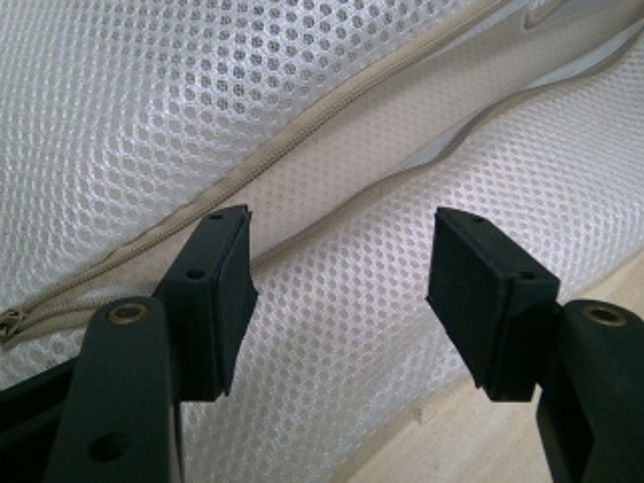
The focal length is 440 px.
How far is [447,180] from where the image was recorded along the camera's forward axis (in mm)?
166

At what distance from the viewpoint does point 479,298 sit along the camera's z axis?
82 millimetres

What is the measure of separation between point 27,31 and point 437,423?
192mm

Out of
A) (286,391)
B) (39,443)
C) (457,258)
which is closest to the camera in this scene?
(39,443)

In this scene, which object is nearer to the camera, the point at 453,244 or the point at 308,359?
the point at 453,244

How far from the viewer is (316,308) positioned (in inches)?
5.55

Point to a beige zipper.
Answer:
[310,111]

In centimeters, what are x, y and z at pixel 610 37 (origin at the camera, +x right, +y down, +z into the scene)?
(13.5, -9.5, 20.5)

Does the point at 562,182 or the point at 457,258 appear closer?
the point at 457,258

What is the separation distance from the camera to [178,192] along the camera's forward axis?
0.439ft

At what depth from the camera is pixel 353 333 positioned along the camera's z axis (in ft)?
0.460

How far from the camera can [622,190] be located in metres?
0.175

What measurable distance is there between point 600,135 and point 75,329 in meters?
0.205

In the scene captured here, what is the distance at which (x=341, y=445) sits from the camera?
13.0cm

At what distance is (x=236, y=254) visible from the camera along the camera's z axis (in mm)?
85

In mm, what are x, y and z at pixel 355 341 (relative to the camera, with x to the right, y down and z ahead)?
(11, 32, 139)

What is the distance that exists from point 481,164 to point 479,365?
0.108 meters

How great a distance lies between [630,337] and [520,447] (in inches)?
3.73
